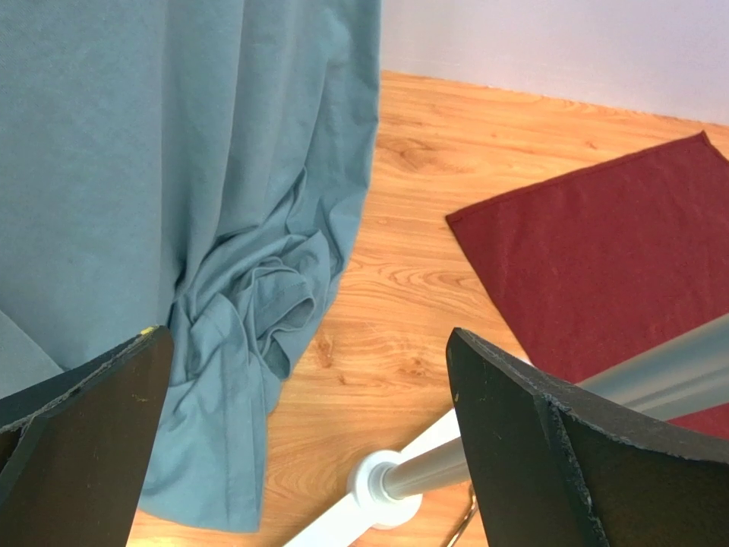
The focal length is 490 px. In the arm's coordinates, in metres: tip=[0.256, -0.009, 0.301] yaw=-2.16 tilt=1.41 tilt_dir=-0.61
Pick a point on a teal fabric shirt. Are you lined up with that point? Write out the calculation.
Teal fabric shirt: pixel (96, 156)
Spot straight below the gripper: (253, 482)
Gap right in the picture: about -0.088 m
Gap up in the picture: about 0.093 m
Picture right, in the arm's axes = (cos(yaw), sin(yaw)) = (cos(-2.16), sin(-2.16)) = (-0.556, -0.831)
Picture up, in the arm's axes = (-sin(yaw), cos(yaw)) = (0.831, -0.556)
Move = gap right * picture right + gap up * picture up = -0.088 * (-0.556, -0.831) + 0.093 * (0.831, -0.556) = (0.126, 0.021) m
New position = tip + move = (0.256, -0.009) + (0.126, 0.021) = (0.382, 0.012) m
Length of the move = sqrt(0.126^2 + 0.021^2) = 0.128 m
Lined up (within 0.02 m)? 0.128 >= 0.02, so no
